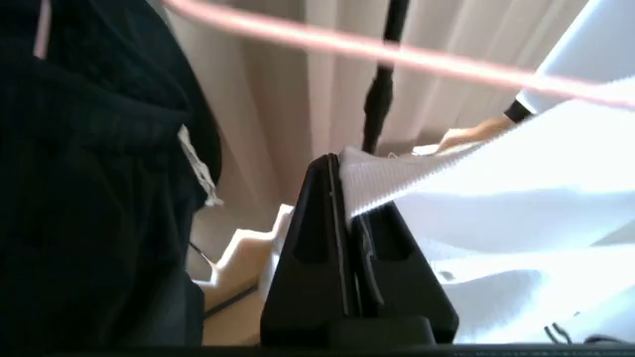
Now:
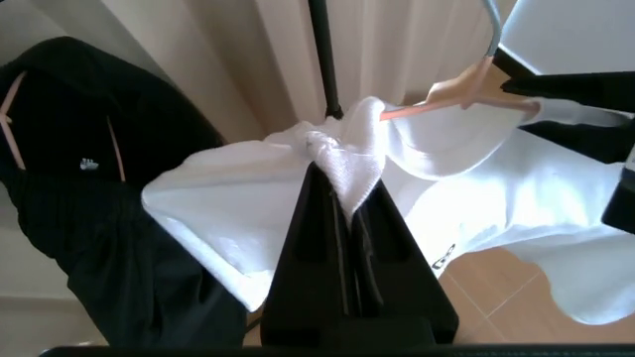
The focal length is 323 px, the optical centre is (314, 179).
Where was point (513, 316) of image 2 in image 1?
out of view
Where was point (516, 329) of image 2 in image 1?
out of view
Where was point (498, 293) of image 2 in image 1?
out of view
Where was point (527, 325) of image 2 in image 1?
out of view
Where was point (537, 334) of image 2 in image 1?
out of view
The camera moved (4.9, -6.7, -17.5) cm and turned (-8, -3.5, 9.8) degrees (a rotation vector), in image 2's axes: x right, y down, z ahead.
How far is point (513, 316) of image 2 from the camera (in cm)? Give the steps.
Match in image 1: out of view, so can't triangulate
Estimated depth ≈ 106.6 cm
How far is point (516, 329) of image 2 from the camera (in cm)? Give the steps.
Match in image 1: out of view, so can't triangulate
Estimated depth ≈ 104.7 cm
